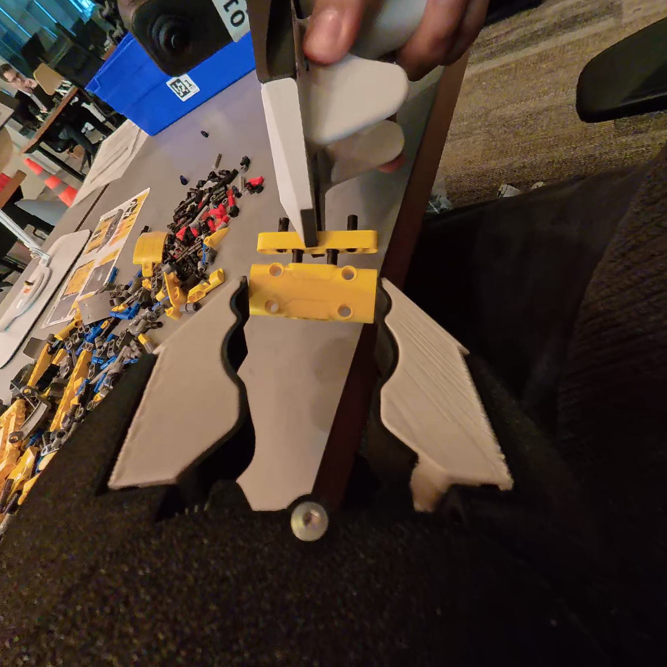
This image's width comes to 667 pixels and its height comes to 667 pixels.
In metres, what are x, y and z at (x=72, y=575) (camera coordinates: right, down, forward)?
(-0.040, 0.036, 0.049)

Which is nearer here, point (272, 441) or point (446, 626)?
point (446, 626)

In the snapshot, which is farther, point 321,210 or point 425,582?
point 321,210

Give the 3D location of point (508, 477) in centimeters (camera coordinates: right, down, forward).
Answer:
(3.3, 2.7, 6.7)

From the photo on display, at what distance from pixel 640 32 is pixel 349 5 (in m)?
0.281

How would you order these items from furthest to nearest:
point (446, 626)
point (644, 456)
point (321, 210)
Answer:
1. point (321, 210)
2. point (644, 456)
3. point (446, 626)

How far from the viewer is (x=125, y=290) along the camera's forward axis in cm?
30.3

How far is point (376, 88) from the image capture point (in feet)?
0.419

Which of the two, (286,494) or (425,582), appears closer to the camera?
(425,582)

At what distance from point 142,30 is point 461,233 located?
0.842 ft

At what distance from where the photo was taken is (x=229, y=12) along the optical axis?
171 millimetres

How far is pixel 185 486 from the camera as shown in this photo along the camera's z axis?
0.062m

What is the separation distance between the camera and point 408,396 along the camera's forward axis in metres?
0.082

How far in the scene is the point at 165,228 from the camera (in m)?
0.331

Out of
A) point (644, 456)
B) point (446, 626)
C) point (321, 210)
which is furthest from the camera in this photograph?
point (321, 210)

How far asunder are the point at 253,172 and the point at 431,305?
19.7 cm

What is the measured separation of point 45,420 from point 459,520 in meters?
0.349

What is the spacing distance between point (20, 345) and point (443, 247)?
53.0 cm

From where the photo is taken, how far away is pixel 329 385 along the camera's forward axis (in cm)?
15.7

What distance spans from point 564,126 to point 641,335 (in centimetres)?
120.0

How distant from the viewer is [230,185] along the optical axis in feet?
0.971

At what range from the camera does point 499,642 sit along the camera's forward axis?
0.147 ft

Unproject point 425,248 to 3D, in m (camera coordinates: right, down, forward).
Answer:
(0.079, -0.076, 0.286)
